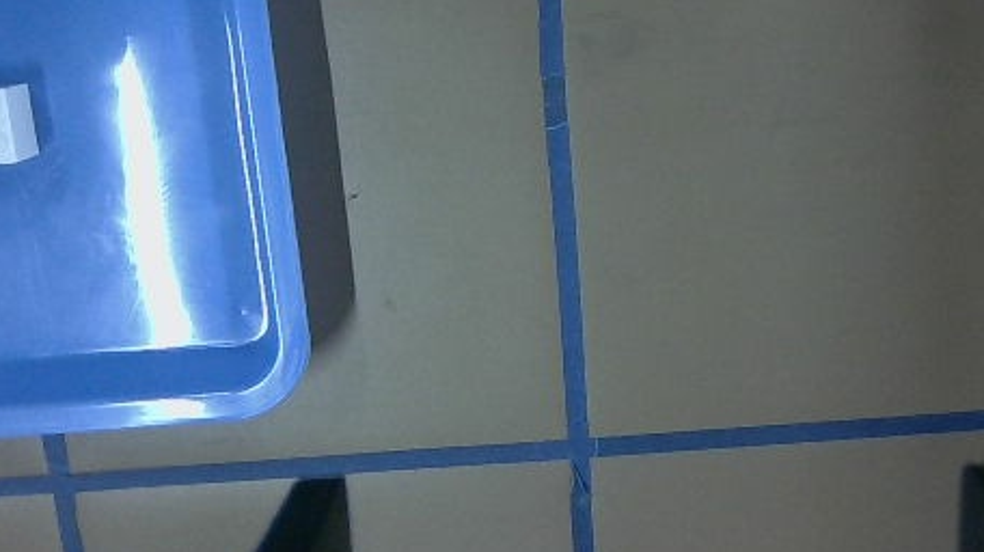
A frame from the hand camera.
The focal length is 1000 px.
**The tray at pixel (275,160) is on the left or the right of the end effector?**
left

**What's the vertical misalignment between the gripper heading and the tray at pixel (275,160), seen in the wrist cam? Use mm. A rough figure will do. Count up as positive.**
17

**What is the projected distance from the fingertips to the tray at pixel (275,160) along the approach direction? Use mm. A rough figure will do.**
260

